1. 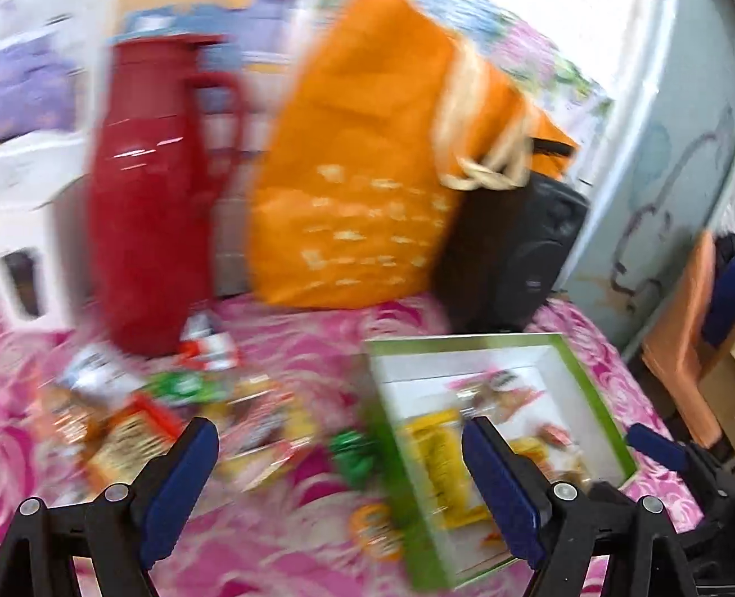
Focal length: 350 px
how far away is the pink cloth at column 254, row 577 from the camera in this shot Approximately 16.9 cm.
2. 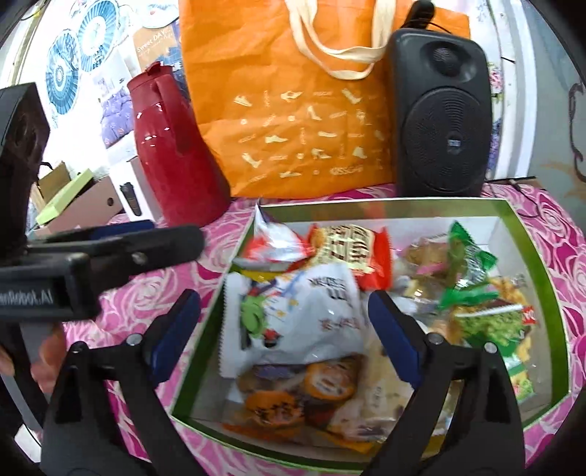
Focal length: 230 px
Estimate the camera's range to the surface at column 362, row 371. The surface at column 362, row 371 sits about 10.5 cm away.
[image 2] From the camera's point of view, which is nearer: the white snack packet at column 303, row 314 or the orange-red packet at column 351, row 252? Closer: the white snack packet
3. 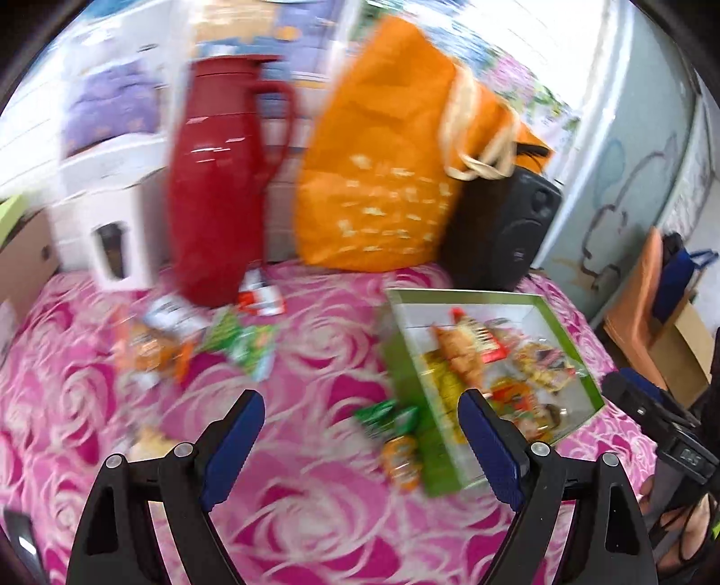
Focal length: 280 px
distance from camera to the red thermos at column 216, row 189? The depth is 23.4 cm.
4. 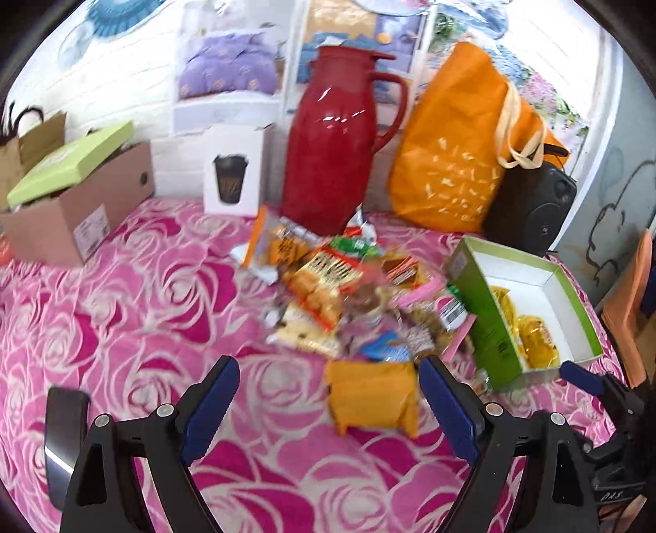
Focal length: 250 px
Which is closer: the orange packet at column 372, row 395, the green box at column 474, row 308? The orange packet, by the look of it.
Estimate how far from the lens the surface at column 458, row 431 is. Close to 6.7 cm.
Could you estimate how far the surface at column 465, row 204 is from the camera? 40.0 cm.
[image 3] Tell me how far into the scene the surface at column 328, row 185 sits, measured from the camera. Somewhere near 28.0 cm.
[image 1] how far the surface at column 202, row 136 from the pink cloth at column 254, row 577 That's roughly 33.4 cm.
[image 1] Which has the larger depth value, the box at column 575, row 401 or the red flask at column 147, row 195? Looks like the box.
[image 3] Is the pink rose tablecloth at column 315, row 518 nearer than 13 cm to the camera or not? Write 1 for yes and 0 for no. 0
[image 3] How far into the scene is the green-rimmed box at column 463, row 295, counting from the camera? Estimated at 32.7 cm.
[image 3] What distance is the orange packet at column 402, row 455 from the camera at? Around 22.4 cm.
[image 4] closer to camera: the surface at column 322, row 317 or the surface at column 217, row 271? The surface at column 322, row 317 is in front.
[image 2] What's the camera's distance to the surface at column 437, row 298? Close to 12.0 cm.
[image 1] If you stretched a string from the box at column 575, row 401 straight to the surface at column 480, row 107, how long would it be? I get 36.1 cm.
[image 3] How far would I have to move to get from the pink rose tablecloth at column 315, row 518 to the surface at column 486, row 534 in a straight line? Looks like 16.4 cm.
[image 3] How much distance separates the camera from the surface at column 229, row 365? Looks like 25.3 cm.
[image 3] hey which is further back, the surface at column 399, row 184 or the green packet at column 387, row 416 The surface at column 399, row 184 sits farther back.
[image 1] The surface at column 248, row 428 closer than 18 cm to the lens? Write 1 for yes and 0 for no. 0
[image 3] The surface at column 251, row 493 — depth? It's 17.6 cm away.
